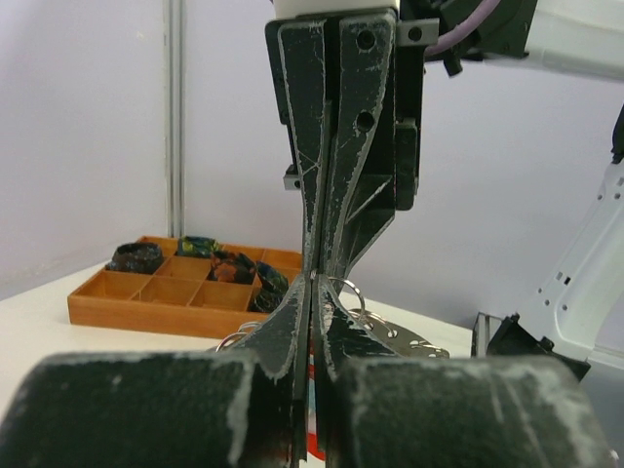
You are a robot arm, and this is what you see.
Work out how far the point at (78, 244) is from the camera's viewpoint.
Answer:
Approx. 0.729 m
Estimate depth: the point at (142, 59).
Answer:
Approx. 0.767 m
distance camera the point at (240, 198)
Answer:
Approx. 0.874 m
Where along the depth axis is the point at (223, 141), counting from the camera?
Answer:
Approx. 0.852 m
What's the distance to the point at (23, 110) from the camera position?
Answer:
Approx. 0.588 m
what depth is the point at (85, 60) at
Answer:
Approx. 0.659 m
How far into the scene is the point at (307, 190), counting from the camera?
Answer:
Approx. 0.167 m
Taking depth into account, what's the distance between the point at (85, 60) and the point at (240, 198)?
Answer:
Approx. 0.385 m
